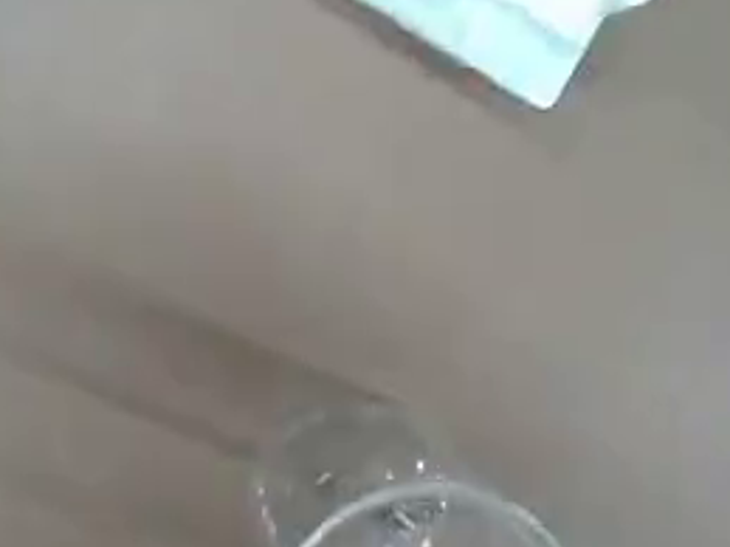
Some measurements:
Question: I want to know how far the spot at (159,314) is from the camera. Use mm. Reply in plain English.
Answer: Roughly 333 millimetres.

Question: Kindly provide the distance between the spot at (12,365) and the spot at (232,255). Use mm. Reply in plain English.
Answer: That's roughly 75 millimetres.

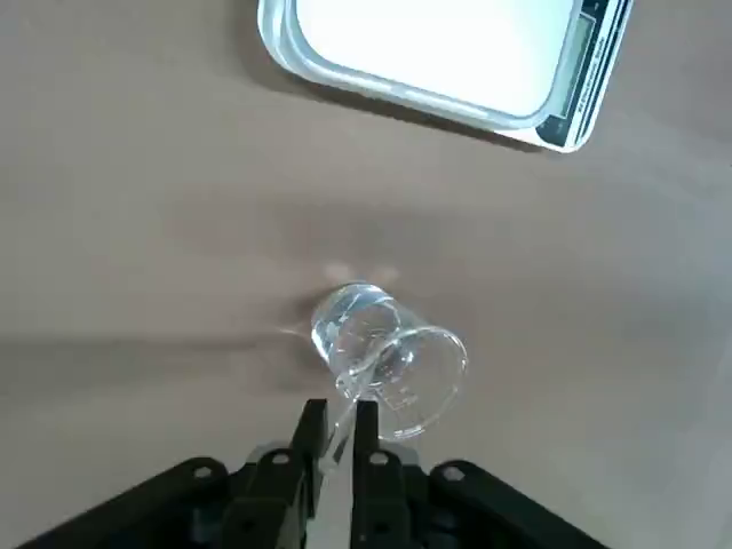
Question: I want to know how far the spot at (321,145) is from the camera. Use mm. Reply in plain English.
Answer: Roughly 222 millimetres.

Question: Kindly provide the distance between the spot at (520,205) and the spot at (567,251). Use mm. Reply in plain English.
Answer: That's roughly 62 millimetres.

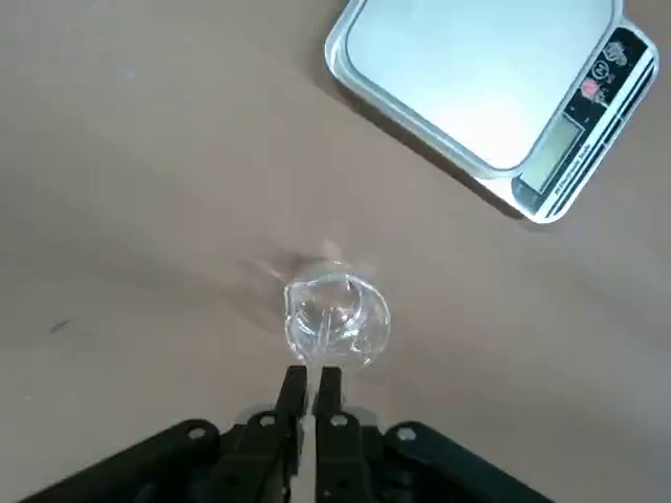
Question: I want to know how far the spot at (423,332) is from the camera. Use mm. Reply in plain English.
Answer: Roughly 311 millimetres.

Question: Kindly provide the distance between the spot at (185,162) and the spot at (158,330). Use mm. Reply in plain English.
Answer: That's roughly 118 millimetres.

